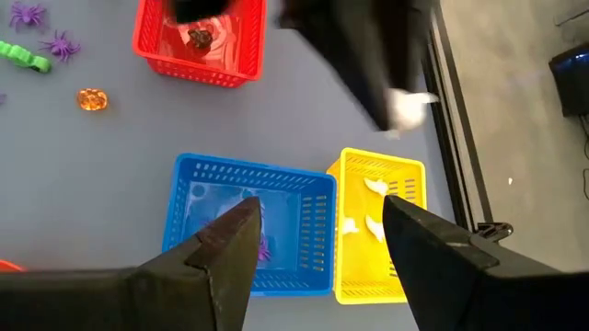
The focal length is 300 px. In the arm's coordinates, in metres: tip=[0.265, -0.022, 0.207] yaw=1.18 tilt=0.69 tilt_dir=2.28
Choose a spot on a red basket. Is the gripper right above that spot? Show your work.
Red basket: at (175, 64)
Going straight down, the gripper lands at: (229, 230)
Gap right in the picture: about -0.065 m
Gap up in the picture: about 0.145 m
Picture right, in the arm's axes = (cos(yaw), sin(yaw)) = (cos(1.18), sin(1.18)) = (0.381, 0.925)
Picture up, in the arm's axes = (-sin(yaw), cos(yaw)) = (-0.925, 0.381)
Move = gap right * picture right + gap up * picture up = -0.065 * (0.381, 0.925) + 0.145 * (-0.925, 0.381) = (-0.159, -0.005) m
New position = tip + move = (0.265, -0.022) + (-0.159, -0.005) = (0.106, -0.027) m
Distance to move = sqrt((-0.159)^2 + (-0.005)^2) = 0.159 m
Lined up (within 0.02 m)? 0.159 >= 0.02, so no
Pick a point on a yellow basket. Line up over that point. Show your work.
Yellow basket: at (366, 284)
Going straight down, the gripper lands at: (229, 230)
Gap right in the picture: about 0.155 m
Gap up in the picture: about -0.059 m
Picture right, in the arm's axes = (cos(yaw), sin(yaw)) = (cos(1.18), sin(1.18)) = (0.381, 0.925)
Picture up, in the arm's axes = (-sin(yaw), cos(yaw)) = (-0.925, 0.381)
Move = gap right * picture right + gap up * picture up = 0.155 * (0.381, 0.925) + (-0.059) * (-0.925, 0.381) = (0.114, 0.121) m
New position = tip + move = (0.265, -0.022) + (0.114, 0.121) = (0.379, 0.099) m
Distance to move = sqrt(0.114^2 + 0.121^2) = 0.166 m
Lined up to begin with (within 0.02 m)? 0.166 >= 0.02, so no
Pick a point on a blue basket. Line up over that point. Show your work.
Blue basket: at (215, 180)
Going straight down, the gripper lands at: (229, 230)
Gap right in the picture: about -0.018 m
Gap up in the picture: about 0.048 m
Picture right, in the arm's axes = (cos(yaw), sin(yaw)) = (cos(1.18), sin(1.18)) = (0.381, 0.925)
Picture up, in the arm's axes = (-sin(yaw), cos(yaw)) = (-0.925, 0.381)
Move = gap right * picture right + gap up * picture up = -0.018 * (0.381, 0.925) + 0.048 * (-0.925, 0.381) = (-0.051, 0.002) m
New position = tip + move = (0.265, -0.022) + (-0.051, 0.002) = (0.214, -0.020) m
Distance to move = sqrt((-0.051)^2 + 0.002^2) = 0.051 m
Lined up to begin with (within 0.02 m)? 0.051 >= 0.02, so no
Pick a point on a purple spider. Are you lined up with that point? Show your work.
Purple spider: at (60, 46)
Going straight down, the gripper lands at: (229, 230)
Gap right in the picture: about -0.168 m
Gap up in the picture: about 0.164 m
Picture right, in the arm's axes = (cos(yaw), sin(yaw)) = (cos(1.18), sin(1.18)) = (0.381, 0.925)
Picture up, in the arm's axes = (-sin(yaw), cos(yaw)) = (-0.925, 0.381)
Move = gap right * picture right + gap up * picture up = -0.168 * (0.381, 0.925) + 0.164 * (-0.925, 0.381) = (-0.216, -0.093) m
New position = tip + move = (0.265, -0.022) + (-0.216, -0.093) = (0.049, -0.115) m
Distance to move = sqrt((-0.216)^2 + (-0.093)^2) = 0.235 m
Lined up (within 0.02 m)? 0.235 >= 0.02, so no
